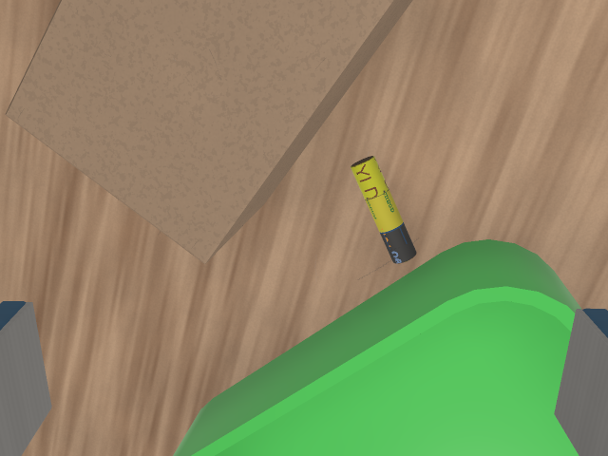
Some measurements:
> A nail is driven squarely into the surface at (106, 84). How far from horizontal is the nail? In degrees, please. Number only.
90
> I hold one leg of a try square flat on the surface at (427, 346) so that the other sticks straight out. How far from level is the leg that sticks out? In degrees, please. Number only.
90
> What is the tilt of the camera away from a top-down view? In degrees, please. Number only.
20
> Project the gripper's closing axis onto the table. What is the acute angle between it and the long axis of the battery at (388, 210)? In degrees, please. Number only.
64
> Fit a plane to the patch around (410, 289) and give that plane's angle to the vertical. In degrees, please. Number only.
0
